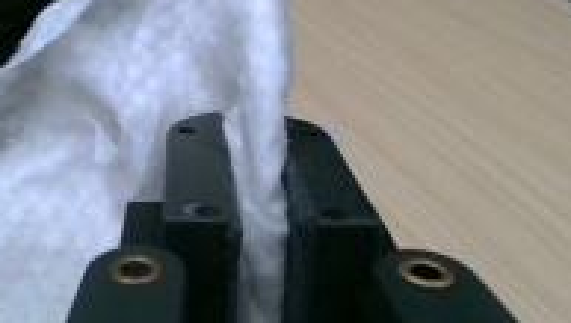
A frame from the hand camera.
- the white wipe at (x=54, y=179)/point (x=439, y=167) farther from lens: Point (x=439, y=167)
- point (x=483, y=220)/point (x=113, y=315) farther from lens: Point (x=483, y=220)
- point (x=72, y=176)/point (x=542, y=205) farther from lens: Point (x=542, y=205)
- point (x=368, y=303)/point (x=534, y=200) farther from lens: Point (x=534, y=200)
- the white wipe at (x=54, y=179) / point (x=368, y=303) distance: 5.9 centimeters
